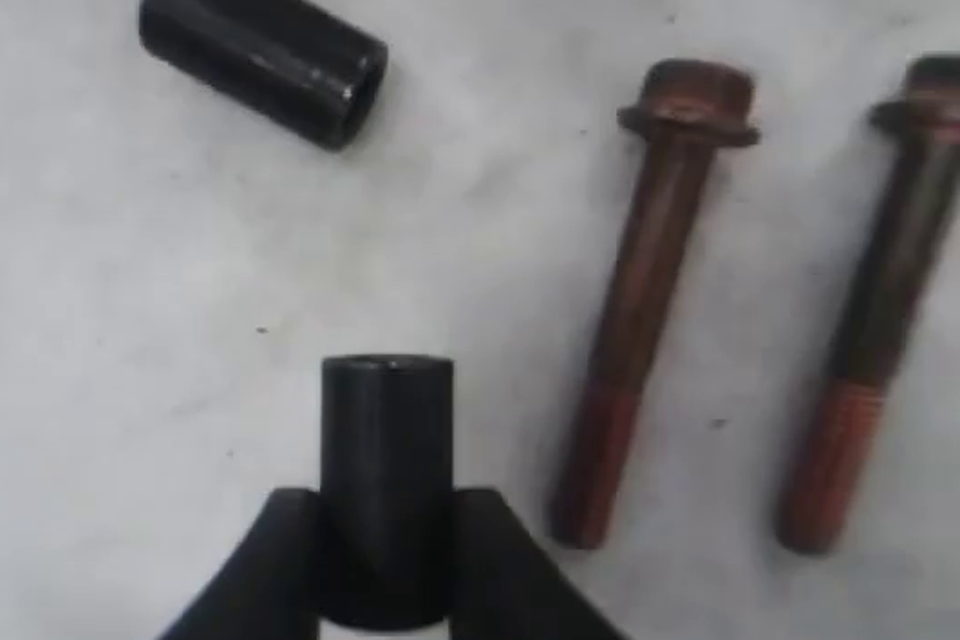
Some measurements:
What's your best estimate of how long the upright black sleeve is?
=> 1.3 in
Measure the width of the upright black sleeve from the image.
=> 0.7 in
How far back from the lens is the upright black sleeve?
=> 4.4 in
